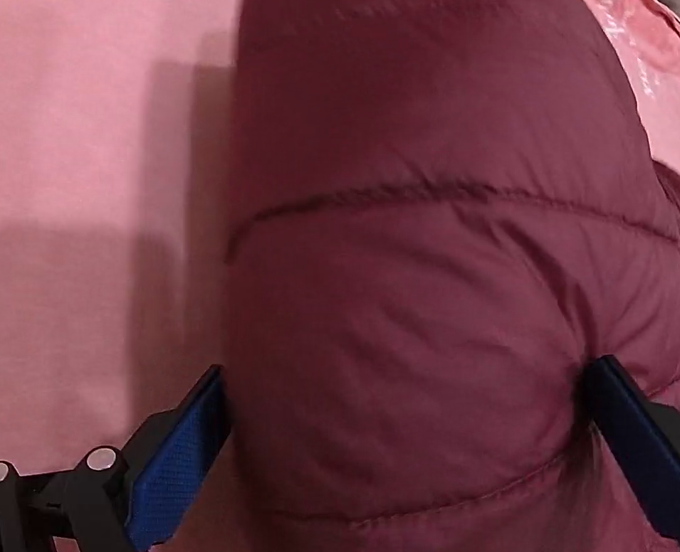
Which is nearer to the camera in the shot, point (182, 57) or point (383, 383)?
point (383, 383)

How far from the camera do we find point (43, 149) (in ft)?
0.45

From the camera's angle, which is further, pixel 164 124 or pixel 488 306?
pixel 164 124

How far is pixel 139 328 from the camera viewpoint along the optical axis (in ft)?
0.46

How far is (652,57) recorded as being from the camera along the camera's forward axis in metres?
0.54

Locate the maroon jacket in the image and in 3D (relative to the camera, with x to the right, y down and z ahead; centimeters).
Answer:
(446, 238), at (2.1, -0.7, 8.5)

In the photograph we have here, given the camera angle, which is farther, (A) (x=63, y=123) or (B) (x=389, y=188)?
(A) (x=63, y=123)

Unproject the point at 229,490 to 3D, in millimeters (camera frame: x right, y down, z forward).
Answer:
(-41, 75, 138)

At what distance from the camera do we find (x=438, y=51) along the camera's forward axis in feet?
0.30

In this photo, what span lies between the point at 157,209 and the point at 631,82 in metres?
0.57

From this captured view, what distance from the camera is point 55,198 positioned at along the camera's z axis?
13.5 cm

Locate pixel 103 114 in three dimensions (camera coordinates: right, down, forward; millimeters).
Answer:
(-99, -62, 151)

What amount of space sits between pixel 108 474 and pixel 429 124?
0.10 meters

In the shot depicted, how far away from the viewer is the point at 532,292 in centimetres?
8.8

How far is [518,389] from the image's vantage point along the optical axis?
86 mm

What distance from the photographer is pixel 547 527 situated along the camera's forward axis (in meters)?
0.09

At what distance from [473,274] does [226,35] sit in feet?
0.59

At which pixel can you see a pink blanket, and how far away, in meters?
(54, 96), 0.142 meters

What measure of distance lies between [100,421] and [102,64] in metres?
0.14
